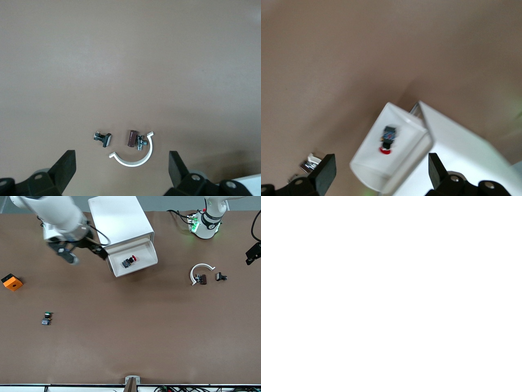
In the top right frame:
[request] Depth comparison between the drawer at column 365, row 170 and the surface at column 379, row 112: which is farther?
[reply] surface at column 379, row 112
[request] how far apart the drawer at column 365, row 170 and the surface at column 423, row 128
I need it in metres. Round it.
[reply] 0.26
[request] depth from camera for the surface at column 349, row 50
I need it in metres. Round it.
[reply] 0.55
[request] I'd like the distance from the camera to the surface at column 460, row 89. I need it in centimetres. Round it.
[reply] 59
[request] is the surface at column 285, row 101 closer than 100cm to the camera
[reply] yes
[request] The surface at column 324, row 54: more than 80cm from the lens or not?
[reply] no
